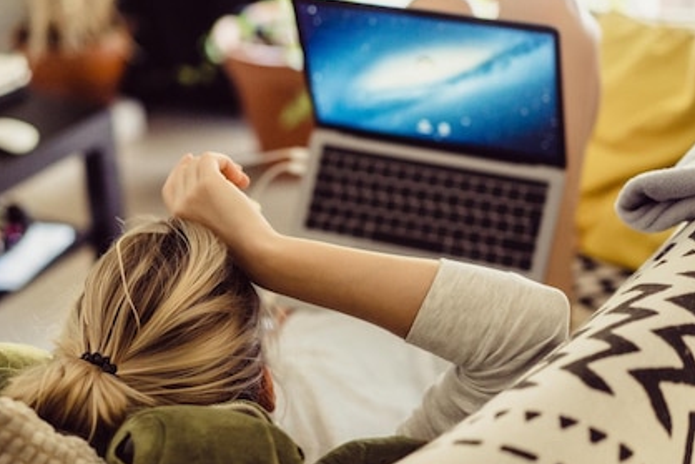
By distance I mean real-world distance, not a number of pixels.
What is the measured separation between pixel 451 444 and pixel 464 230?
2.88ft

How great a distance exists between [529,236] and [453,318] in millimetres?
545

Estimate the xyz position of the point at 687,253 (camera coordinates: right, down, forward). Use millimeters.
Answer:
(298, 19, 1055)

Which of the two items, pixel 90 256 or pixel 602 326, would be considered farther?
pixel 90 256

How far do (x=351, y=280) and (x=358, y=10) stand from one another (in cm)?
58

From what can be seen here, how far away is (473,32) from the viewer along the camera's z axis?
1514mm

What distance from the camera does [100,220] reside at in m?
2.40

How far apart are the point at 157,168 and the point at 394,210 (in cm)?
156

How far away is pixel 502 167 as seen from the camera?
1.63m

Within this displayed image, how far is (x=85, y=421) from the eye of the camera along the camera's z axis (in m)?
0.89

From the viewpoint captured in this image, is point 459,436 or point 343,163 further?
point 343,163

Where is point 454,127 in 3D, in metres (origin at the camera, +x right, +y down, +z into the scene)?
(0.15, -0.14, 1.64)

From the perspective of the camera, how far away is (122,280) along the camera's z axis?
96 centimetres

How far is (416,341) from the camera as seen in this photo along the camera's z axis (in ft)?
3.62

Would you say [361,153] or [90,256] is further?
[90,256]

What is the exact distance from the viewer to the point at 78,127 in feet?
7.30

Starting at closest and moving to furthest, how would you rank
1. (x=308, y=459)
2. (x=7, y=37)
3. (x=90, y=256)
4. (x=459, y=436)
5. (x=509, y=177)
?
(x=459, y=436)
(x=308, y=459)
(x=509, y=177)
(x=90, y=256)
(x=7, y=37)

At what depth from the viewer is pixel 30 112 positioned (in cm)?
229

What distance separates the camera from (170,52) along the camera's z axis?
11.1ft

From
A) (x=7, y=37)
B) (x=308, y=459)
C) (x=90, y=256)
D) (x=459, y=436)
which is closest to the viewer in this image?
(x=459, y=436)

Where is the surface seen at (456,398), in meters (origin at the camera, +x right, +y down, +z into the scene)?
(0.11, 0.17, 1.18)

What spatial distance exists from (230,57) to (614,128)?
1210mm

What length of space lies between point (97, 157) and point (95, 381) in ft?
4.91
